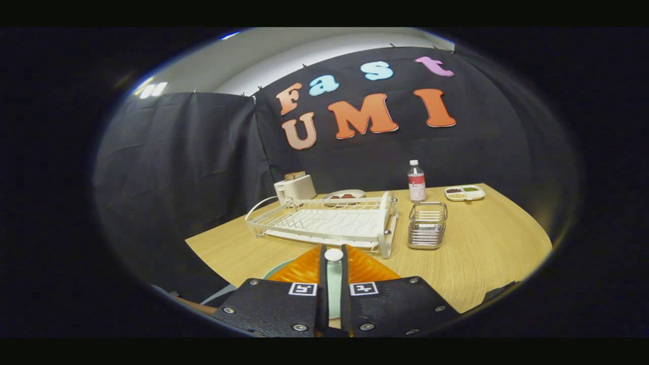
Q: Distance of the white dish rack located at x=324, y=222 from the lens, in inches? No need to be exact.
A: 21 in.
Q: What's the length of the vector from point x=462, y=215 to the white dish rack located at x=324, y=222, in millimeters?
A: roughly 441 mm
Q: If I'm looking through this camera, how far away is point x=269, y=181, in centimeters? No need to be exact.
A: Maybe 118 cm.
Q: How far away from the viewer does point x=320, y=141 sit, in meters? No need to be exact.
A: 0.94 m or so.
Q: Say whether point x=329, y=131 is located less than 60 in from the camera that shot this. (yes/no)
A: Yes
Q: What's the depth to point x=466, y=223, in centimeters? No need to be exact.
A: The camera is 32 cm from point x=466, y=223.
